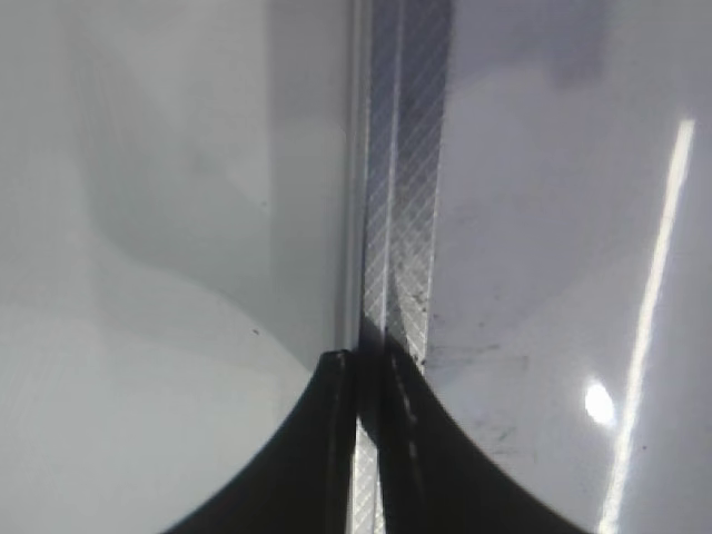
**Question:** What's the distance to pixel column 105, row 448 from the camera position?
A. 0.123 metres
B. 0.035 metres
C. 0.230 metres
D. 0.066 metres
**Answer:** A

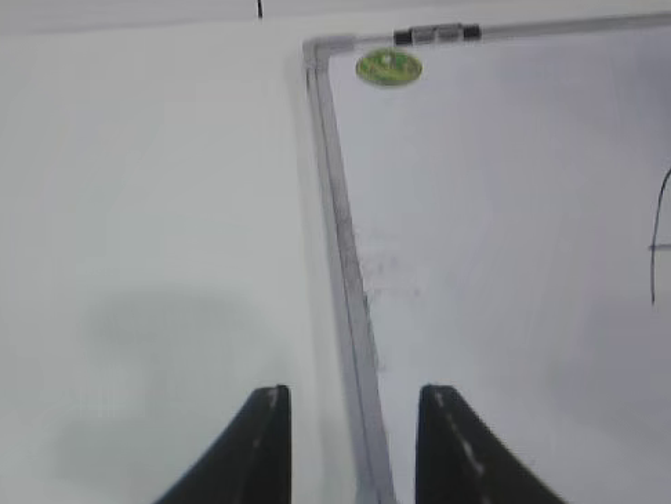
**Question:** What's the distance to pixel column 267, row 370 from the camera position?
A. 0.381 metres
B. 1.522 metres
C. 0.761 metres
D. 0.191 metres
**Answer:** A

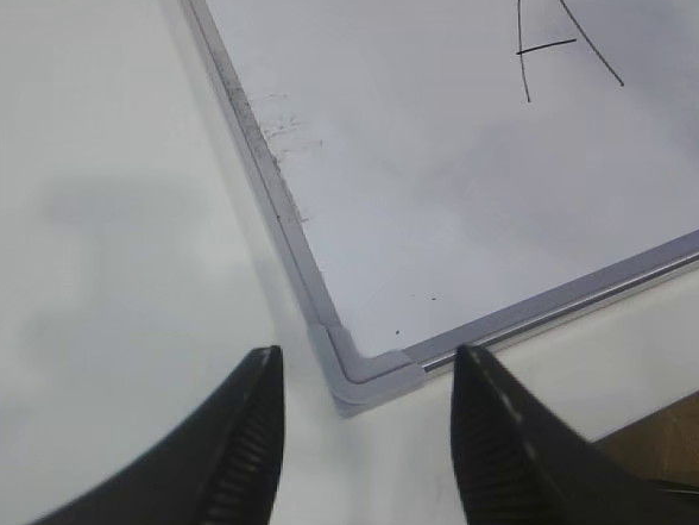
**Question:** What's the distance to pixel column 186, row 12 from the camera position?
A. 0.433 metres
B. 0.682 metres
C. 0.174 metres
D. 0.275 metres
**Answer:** A

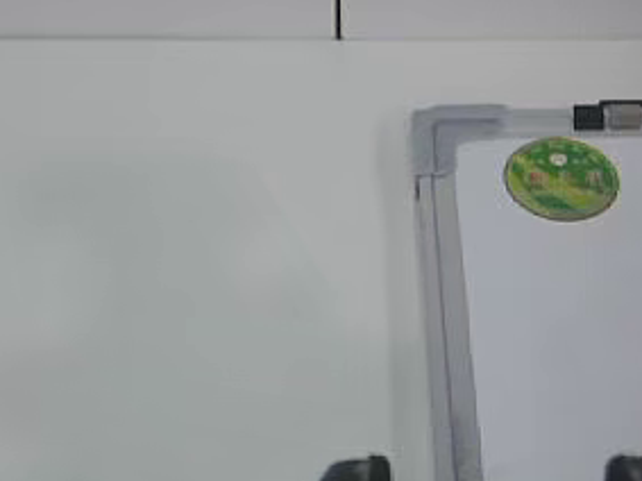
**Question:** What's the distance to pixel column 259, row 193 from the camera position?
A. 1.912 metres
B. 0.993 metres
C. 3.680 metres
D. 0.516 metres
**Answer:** D

